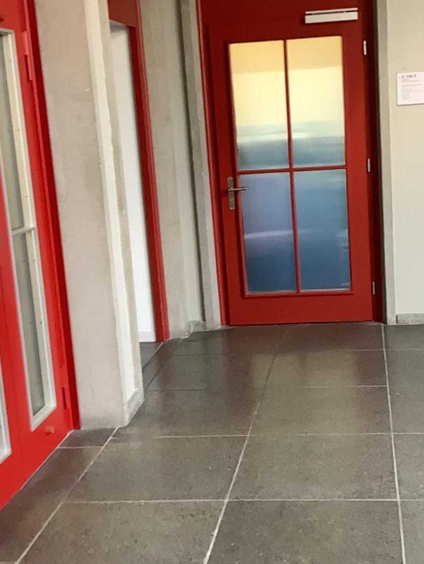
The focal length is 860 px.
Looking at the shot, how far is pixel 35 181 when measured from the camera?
162 inches

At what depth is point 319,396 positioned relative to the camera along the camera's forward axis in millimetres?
4588

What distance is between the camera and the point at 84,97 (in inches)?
163

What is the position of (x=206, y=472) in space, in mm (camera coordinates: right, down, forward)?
(-24, 830, 3764)

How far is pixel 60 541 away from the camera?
10.7 feet

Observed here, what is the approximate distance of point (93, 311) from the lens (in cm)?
427

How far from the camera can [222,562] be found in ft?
9.92

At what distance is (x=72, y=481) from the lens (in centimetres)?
378

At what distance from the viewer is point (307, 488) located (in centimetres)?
352

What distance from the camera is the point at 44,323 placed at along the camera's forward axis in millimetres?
4148
